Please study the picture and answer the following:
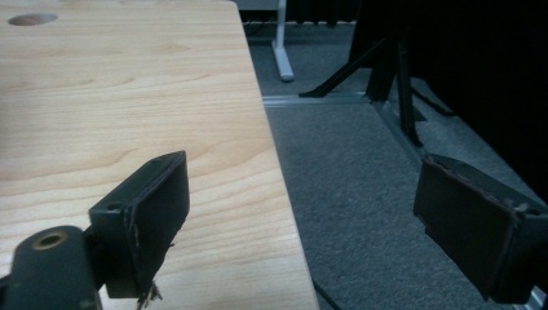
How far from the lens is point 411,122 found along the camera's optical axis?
1.132 meters

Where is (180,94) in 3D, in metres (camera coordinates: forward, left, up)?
(0.230, 0.076, 0.049)

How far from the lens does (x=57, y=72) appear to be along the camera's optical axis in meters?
0.247

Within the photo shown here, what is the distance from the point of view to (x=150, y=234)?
7.0 cm

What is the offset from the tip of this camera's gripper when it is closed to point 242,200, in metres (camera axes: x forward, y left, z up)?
(0.043, 0.026, -0.019)

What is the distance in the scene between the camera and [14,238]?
0.433 feet

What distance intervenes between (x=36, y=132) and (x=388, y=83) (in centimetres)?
135.0

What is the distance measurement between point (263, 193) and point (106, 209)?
0.104 meters

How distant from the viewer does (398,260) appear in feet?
2.567

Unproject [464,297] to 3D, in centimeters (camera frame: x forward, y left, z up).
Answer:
(71.6, -49.1, -36.8)

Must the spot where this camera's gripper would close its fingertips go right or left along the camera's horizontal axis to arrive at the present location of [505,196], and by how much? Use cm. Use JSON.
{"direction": "right", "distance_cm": 4.6}

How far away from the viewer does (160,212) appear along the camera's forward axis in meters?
0.076

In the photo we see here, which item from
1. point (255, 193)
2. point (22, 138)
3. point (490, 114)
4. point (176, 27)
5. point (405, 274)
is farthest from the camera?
point (490, 114)

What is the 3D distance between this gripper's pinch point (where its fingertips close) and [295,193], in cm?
84.3

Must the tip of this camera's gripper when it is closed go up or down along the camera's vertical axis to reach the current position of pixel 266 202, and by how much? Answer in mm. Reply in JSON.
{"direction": "down", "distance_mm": 20}

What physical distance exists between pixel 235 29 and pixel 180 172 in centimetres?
30.6

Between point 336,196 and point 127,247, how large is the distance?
917 mm

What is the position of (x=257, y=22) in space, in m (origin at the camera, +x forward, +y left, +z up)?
(2.028, 0.113, 0.956)

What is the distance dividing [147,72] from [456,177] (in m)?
0.255

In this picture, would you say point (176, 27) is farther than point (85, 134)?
Yes

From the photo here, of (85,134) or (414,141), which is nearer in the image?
(85,134)

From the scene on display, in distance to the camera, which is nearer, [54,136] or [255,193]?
[255,193]

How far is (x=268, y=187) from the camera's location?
163 mm

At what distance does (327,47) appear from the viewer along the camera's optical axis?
1.864 m

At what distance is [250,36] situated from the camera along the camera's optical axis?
193.0 cm

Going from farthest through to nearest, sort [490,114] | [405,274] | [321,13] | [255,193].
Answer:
[321,13]
[490,114]
[405,274]
[255,193]

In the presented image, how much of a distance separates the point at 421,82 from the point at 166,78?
4.845 feet
